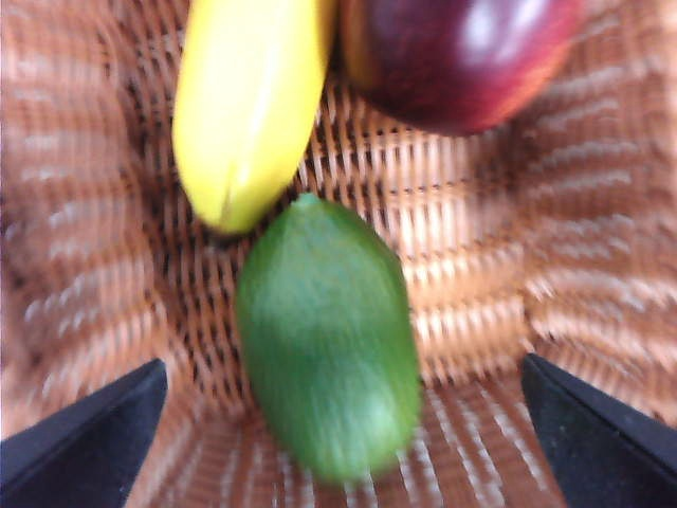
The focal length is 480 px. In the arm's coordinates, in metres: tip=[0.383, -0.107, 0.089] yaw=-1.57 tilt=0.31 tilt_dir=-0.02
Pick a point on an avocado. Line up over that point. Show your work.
Avocado: at (323, 306)
Where the gripper would land: (350, 365)
Gap right in the image ≈ -0.007 m
Gap up in the image ≈ 0.016 m
Image right, in the arm's axes = (cos(yaw), sin(yaw)) = (cos(-1.57), sin(-1.57)) = (0.001, -1.000)
Image up, in the arm's axes = (-sin(yaw), cos(yaw)) = (1.000, 0.001)
Move = gap right × image right + gap up × image up = -0.007 × (0.001, -1.000) + 0.016 × (1.000, 0.001) = (0.016, 0.007) m
Target = tip + move = (0.383, -0.107) + (0.016, 0.007) = (0.399, -0.100) m
Distance to move = √(0.016² + 0.007²) = 0.017 m
Lined up before the move (within 0.02 m)? 0.017 < 0.02, so yes
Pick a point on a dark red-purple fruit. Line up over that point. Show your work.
Dark red-purple fruit: at (447, 66)
Where the gripper would land: (350, 365)
Gap right in the image ≈ 0.025 m
Gap up in the image ≈ 0.076 m
Image right, in the arm's axes = (cos(yaw), sin(yaw)) = (cos(-1.57), sin(-1.57)) = (0.001, -1.000)
Image up, in the arm's axes = (-sin(yaw), cos(yaw)) = (1.000, 0.001)
Move = gap right × image right + gap up × image up = 0.025 × (0.001, -1.000) + 0.076 × (1.000, 0.001) = (0.076, -0.025) m
Target = tip + move = (0.383, -0.107) + (0.076, -0.025) = (0.459, -0.132) m
Distance to move = √(0.076² + (-0.025)²) = 0.080 m
Lined up before the move (within 0.02 m)? 0.080 ≥ 0.02, so no
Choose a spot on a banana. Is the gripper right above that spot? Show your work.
Banana: at (255, 58)
Where the gripper would land: (350, 365)
Gap right in the image ≈ -0.025 m
Gap up in the image ≈ 0.083 m
Image right, in the arm's axes = (cos(yaw), sin(yaw)) = (cos(-1.57), sin(-1.57)) = (0.001, -1.000)
Image up, in the arm's axes = (-sin(yaw), cos(yaw)) = (1.000, 0.001)
Move = gap right × image right + gap up × image up = -0.025 × (0.001, -1.000) + 0.083 × (1.000, 0.001) = (0.083, 0.025) m
Target = tip + move = (0.383, -0.107) + (0.083, 0.025) = (0.466, -0.082) m
Distance to move = √(0.083² + 0.025²) = 0.087 m
Lined up (within 0.02 m)? 0.087 ≥ 0.02, so no
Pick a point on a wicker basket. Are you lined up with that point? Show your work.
Wicker basket: at (530, 228)
Where the gripper would land: (350, 365)
Gap right in the image ≈ 0.065 m
Gap up in the image ≈ 0.036 m
Image right, in the arm's axes = (cos(yaw), sin(yaw)) = (cos(-1.57), sin(-1.57)) = (0.001, -1.000)
Image up, in the arm's axes = (-sin(yaw), cos(yaw)) = (1.000, 0.001)
Move = gap right × image right + gap up × image up = 0.065 × (0.001, -1.000) + 0.036 × (1.000, 0.001) = (0.036, -0.065) m
Target = tip + move = (0.383, -0.107) + (0.036, -0.065) = (0.419, -0.172) m
Distance to move = √(0.036² + (-0.065)²) = 0.074 m
Lined up (within 0.02 m)? 0.074 ≥ 0.02, so no
